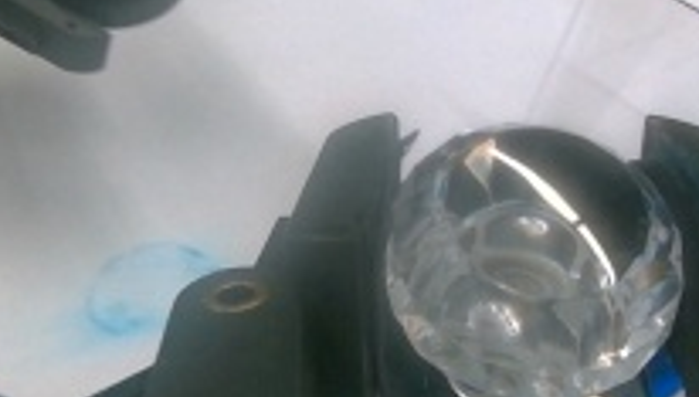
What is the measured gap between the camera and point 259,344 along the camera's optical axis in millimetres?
69

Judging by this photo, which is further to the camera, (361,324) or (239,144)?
(239,144)

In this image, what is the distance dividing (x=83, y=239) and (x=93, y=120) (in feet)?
0.262

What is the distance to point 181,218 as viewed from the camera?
318 mm

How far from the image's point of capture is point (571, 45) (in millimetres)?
303

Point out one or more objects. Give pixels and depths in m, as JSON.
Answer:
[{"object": "stamp", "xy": [531, 242], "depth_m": 0.085}]

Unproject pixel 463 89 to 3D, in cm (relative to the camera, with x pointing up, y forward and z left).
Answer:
(5.7, 37.9, -6.0)

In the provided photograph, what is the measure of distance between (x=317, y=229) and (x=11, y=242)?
0.875 ft

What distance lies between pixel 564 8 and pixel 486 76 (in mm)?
94

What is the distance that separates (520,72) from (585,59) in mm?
90

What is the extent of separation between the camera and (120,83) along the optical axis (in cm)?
39.3

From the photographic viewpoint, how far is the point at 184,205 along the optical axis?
32.4cm

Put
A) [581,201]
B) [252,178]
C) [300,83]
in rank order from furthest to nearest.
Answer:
[300,83] → [252,178] → [581,201]

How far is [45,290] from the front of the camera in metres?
0.294

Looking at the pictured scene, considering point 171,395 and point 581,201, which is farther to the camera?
point 581,201

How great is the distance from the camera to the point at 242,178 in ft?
1.100

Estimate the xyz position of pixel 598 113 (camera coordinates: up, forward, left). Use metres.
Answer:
(0.036, 0.297, -0.105)

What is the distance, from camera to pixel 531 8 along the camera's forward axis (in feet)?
1.439
